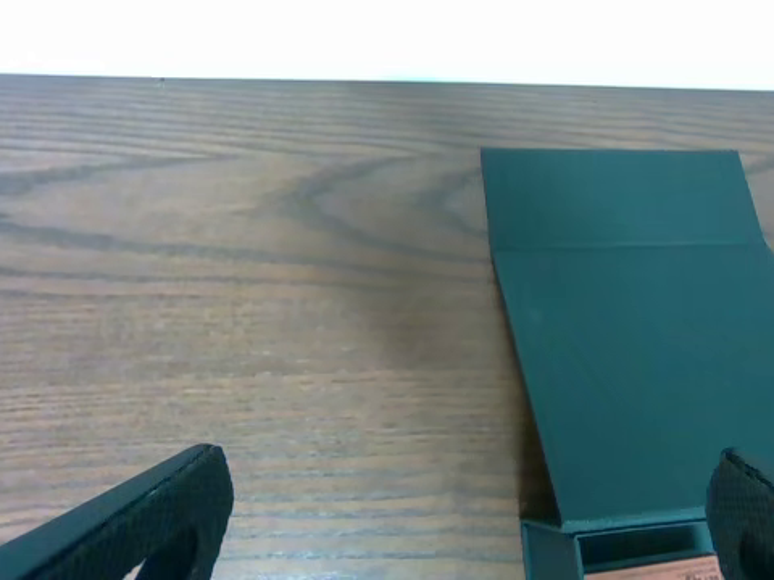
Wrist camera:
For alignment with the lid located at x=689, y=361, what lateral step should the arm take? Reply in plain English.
I need to move sideways to line up with the lid located at x=689, y=361, and the move is 12.3 centimeters right.

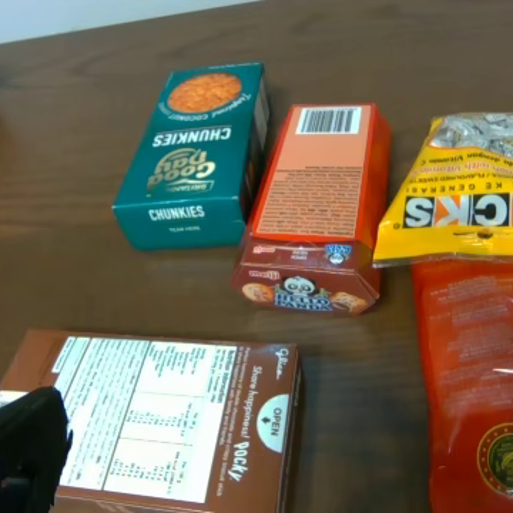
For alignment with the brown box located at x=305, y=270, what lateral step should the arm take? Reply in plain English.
I need to move sideways to line up with the brown box located at x=305, y=270, and the move is 1.0 centimeters right.

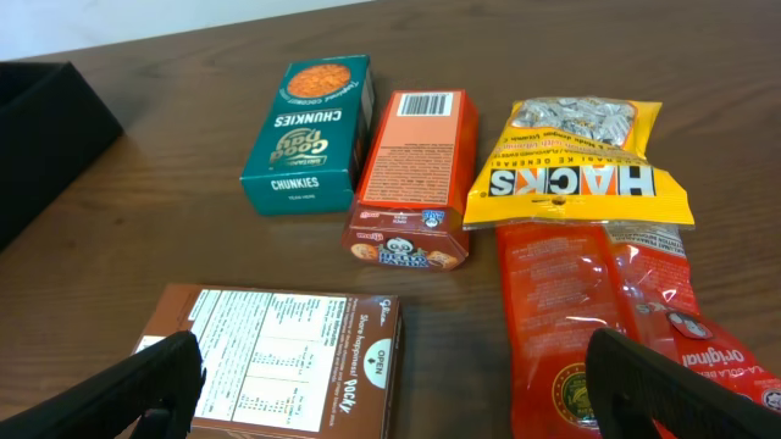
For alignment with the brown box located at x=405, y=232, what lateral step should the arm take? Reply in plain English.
I need to move sideways to line up with the brown box located at x=405, y=232, and the move is 1.0 centimeters right.

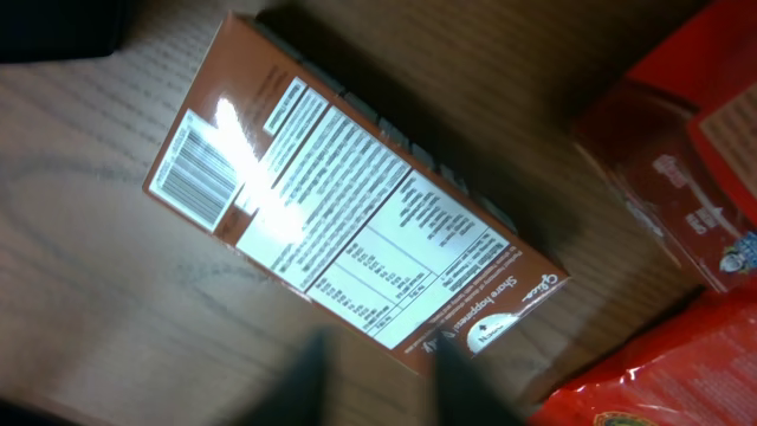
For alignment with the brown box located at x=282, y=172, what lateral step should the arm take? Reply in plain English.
I need to move sideways to line up with the brown box located at x=282, y=172, and the move is 3.3 centimeters left.

